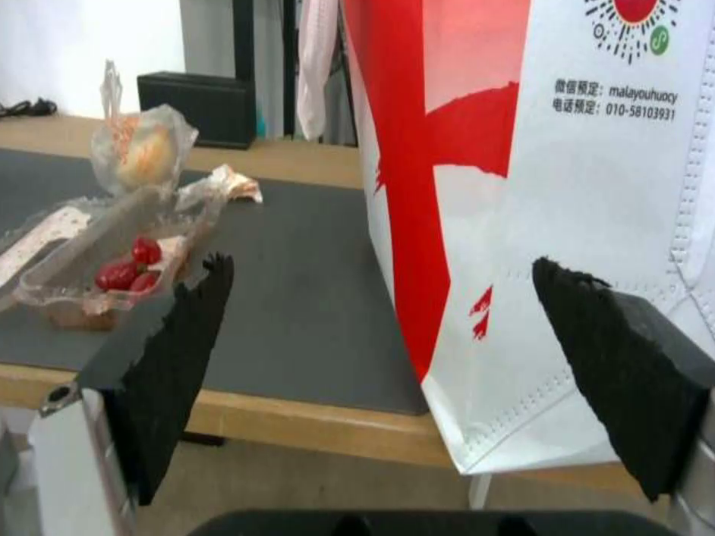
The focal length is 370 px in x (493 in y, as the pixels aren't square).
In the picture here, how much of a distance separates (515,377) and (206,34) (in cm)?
99.9

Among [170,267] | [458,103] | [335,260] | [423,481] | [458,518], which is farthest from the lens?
[423,481]

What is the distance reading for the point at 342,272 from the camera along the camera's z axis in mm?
395

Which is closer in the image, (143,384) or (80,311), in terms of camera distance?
(143,384)

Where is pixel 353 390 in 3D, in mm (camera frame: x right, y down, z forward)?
(-3, 66, 264)

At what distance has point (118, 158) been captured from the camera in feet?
1.529

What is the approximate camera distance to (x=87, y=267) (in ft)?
1.117

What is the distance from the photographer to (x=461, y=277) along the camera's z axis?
19.6 cm

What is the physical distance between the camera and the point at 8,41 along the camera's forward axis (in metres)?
0.856

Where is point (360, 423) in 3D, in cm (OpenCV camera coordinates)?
(0.3, 7.6, 24.1)

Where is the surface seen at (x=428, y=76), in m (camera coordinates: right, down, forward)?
(0.034, -0.069, 0.176)

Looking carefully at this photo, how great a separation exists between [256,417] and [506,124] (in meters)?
0.199

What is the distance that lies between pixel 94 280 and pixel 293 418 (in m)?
0.206

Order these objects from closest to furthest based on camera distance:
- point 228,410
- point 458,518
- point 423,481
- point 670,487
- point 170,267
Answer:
1. point 458,518
2. point 670,487
3. point 228,410
4. point 170,267
5. point 423,481

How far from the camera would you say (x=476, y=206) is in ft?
0.608

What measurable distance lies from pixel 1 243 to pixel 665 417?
50.9 cm

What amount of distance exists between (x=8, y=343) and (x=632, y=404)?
0.370m

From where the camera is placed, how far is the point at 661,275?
0.199m

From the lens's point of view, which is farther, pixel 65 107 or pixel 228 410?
pixel 65 107

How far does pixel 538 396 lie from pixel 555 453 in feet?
0.110

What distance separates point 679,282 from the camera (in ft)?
0.658

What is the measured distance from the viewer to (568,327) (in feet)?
0.357

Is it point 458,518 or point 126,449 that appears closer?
point 458,518
